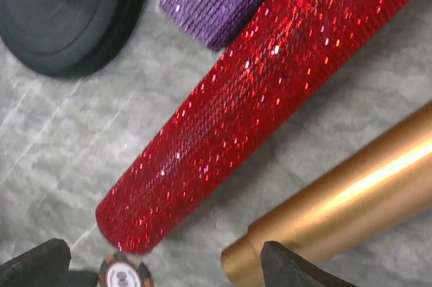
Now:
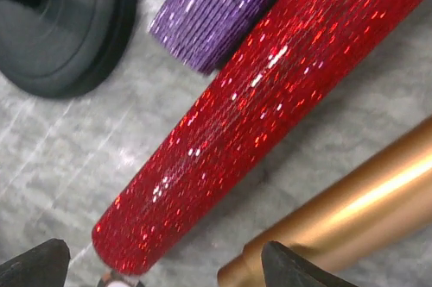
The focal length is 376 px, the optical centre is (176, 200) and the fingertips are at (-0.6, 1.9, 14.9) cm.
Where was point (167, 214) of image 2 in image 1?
[172, 191]
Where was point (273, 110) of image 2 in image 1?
[281, 85]
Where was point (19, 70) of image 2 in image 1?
[27, 48]
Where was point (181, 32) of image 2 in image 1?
[190, 5]
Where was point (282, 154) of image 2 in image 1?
[289, 134]
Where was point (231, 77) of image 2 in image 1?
[239, 53]
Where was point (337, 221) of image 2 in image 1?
[338, 204]
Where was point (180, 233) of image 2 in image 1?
[183, 214]
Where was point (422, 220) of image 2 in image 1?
[424, 203]
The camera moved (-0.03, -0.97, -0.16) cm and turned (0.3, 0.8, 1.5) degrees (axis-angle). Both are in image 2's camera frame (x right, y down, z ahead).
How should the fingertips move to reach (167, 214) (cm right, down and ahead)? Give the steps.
In image 1: (172, 191)
Lens distortion: small
With the camera's turn undone = (172, 191) rotated by (-0.3, -0.8, -1.5) degrees = (167, 193)
Parallax in y = 193 - 214 = -21 px
Pixels from centre = 193 - 200 = -7 px
Depth = (focal length * move down - pixels from centre * move ahead) / parallax = (376 * (-0.97) - (-7) * (-0.16)) / (-21) = (-364.72 - 1.12) / (-21) = -365.84 / (-21) = 17.4 cm
Right of the camera = (x - centre x) * depth / focal length = (167 - 176) * 17.4 / 376 = -0.4 cm
Down from the camera = (y - centre y) * depth / focal length = (214 - 200) * 17.4 / 376 = 0.6 cm
From the fingertips = (right, down, depth) - fingertips = (-0.4, 0.6, 17.4) - (-0.6, 1.9, 14.9) = (0.2, -1.3, 2.5) cm
If I closed now, would that point be between the fingertips? no
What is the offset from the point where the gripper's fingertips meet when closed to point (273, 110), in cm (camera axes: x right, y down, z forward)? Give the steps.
In image 1: (281, 85)
Lens distortion: small
With the camera's turn undone = (281, 85) rotated by (-0.3, -0.8, -1.5) degrees = (272, 85)
Parallax in y = 85 - 110 = -25 px
Pixels from centre = 85 - 200 = -115 px
Depth = (focal length * move down - pixels from centre * move ahead) / parallax = (376 * (-0.97) - (-115) * (-0.16)) / (-25) = (-364.72 - 18.4) / (-25) = -383.12 / (-25) = 15.3 cm
Right of the camera = (x - centre x) * depth / focal length = (273 - 176) * 15.3 / 376 = 3.9 cm
Down from the camera = (y - centre y) * depth / focal length = (110 - 200) * 15.3 / 376 = -3.7 cm
From the fingertips = (right, down, depth) - fingertips = (3.9, -3.7, 15.3) - (-0.6, 1.9, 14.9) = (4.5, -5.6, 0.4) cm
If I closed now, would that point be between the fingertips? no
